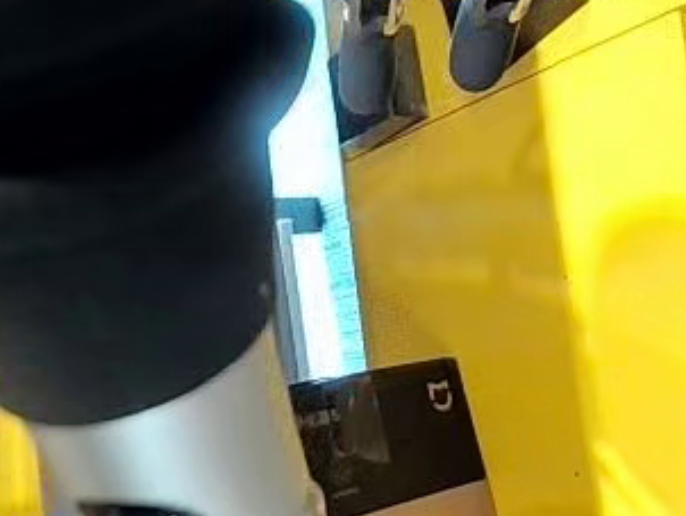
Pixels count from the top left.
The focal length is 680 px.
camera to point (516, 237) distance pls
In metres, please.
0.567 metres.
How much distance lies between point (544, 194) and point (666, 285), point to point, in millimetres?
116 millimetres.
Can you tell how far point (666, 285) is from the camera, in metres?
0.466 metres.
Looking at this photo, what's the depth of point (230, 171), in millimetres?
71 millimetres.
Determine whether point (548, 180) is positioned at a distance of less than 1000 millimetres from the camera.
Yep.
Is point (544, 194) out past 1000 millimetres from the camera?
Nope.
